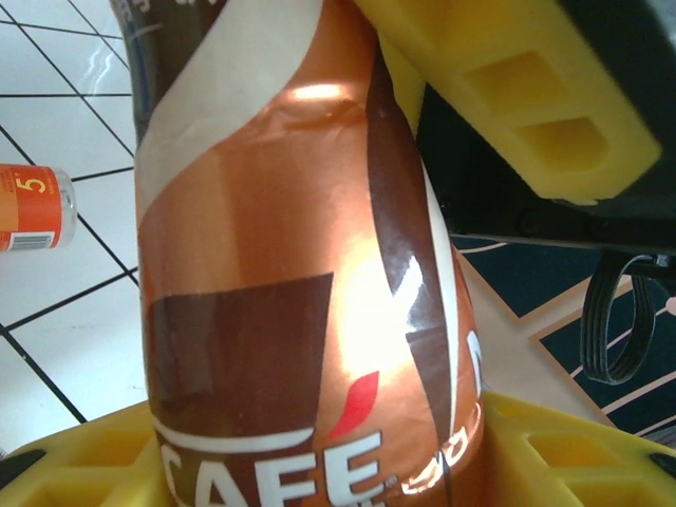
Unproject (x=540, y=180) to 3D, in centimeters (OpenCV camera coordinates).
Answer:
(3.1, -1.1, 6.2)

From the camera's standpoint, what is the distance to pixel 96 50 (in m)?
0.501

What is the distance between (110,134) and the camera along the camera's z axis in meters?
0.433

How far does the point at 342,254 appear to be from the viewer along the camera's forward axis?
5.5 centimetres

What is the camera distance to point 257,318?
0.053 m

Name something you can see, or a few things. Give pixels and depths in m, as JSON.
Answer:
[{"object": "orange-labelled bottle", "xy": [31, 205], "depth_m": 0.264}]

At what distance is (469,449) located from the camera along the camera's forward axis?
0.066 meters

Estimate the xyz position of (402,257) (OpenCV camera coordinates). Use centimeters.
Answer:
(0.9, 0.0, 5.8)

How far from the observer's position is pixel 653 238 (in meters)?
0.073

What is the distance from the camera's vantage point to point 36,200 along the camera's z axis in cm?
26.6

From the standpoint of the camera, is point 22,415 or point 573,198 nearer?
point 573,198

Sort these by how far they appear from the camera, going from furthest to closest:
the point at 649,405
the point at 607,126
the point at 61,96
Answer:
the point at 649,405, the point at 61,96, the point at 607,126

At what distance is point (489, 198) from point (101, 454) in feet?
0.324

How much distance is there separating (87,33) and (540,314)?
0.703 meters

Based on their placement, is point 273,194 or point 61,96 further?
point 61,96

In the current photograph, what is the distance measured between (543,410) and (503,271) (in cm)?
55.6

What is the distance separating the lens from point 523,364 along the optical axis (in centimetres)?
63.2

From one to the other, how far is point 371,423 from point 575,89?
47 millimetres
